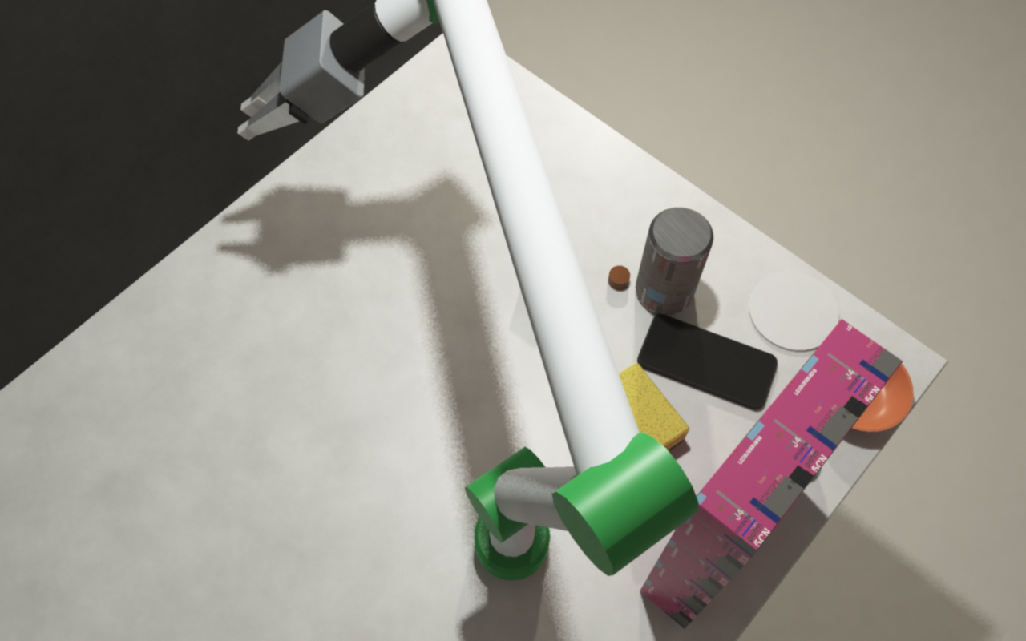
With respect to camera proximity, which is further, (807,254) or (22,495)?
(807,254)

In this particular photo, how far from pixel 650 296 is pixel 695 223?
0.10 m

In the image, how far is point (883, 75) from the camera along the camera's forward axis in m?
2.18

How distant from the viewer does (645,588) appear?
922mm

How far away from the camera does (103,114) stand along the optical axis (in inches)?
35.72

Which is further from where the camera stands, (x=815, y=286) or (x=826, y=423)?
(x=815, y=286)

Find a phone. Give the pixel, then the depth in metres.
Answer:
(708, 361), 1.047 metres

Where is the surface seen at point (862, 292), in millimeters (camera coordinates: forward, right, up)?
(1922, 687, 54)

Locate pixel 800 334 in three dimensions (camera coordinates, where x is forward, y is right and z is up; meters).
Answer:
(1.067, 0.314, -0.015)

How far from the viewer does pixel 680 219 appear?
3.261ft

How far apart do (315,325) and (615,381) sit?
1.866 ft

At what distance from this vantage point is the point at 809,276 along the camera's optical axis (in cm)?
110.1

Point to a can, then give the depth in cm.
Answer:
[673, 260], 97.6 cm

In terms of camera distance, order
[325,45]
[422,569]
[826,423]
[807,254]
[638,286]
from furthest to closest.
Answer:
[807,254]
[638,286]
[422,569]
[325,45]
[826,423]

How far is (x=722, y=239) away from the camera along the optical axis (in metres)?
1.13

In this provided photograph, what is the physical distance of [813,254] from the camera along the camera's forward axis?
1.96m

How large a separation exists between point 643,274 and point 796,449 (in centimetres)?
38.0

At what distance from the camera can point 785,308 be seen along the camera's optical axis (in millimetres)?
1082

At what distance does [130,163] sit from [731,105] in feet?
4.85
